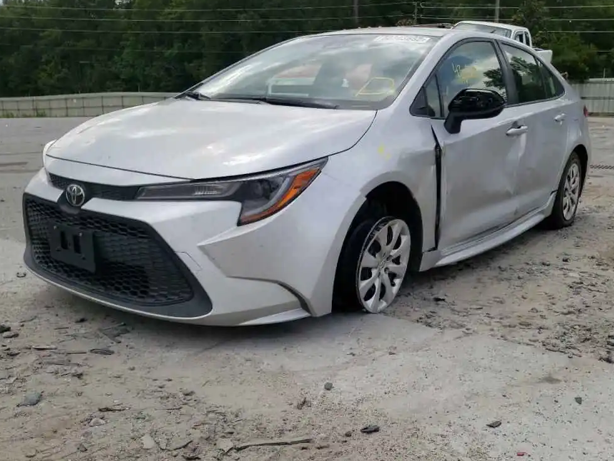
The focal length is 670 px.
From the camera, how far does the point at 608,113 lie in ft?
120

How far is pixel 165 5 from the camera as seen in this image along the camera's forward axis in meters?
78.8

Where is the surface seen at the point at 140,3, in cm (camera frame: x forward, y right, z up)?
(7518, -1825, 2494)

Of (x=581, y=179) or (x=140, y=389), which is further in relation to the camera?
(x=581, y=179)

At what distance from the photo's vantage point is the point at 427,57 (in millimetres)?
4075

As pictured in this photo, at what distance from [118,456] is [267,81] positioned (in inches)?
103

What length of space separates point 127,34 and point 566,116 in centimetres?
7789

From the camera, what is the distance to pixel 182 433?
2.55 meters

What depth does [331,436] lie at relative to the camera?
254 centimetres

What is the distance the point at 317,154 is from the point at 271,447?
1.39m

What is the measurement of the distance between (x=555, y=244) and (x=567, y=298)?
1.44 meters

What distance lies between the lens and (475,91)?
3903mm

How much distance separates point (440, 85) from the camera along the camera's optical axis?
4.06 m

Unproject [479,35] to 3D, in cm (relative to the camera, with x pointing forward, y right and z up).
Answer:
(468, 121, 136)

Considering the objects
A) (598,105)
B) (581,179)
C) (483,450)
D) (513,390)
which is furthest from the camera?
(598,105)

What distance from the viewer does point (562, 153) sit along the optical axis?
215 inches

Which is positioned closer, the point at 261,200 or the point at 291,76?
the point at 261,200

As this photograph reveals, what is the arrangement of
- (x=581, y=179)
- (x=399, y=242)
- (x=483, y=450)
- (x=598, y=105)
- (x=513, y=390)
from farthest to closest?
(x=598, y=105) → (x=581, y=179) → (x=399, y=242) → (x=513, y=390) → (x=483, y=450)

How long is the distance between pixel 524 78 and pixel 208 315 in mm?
3235

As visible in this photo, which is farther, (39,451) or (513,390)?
(513,390)

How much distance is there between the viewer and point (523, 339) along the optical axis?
343 cm

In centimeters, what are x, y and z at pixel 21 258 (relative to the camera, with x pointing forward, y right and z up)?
(480, -199, -19)

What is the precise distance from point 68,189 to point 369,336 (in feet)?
5.42
